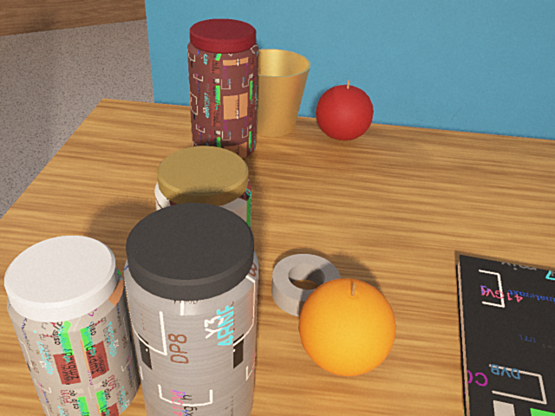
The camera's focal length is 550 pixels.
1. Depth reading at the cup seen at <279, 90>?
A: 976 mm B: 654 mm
B
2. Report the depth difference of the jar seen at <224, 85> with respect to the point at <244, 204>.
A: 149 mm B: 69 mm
A
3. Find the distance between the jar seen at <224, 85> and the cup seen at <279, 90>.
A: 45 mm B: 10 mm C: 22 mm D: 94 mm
D
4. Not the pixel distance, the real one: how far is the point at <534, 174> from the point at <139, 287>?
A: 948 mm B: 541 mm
B
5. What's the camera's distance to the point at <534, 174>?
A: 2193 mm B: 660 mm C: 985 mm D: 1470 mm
B
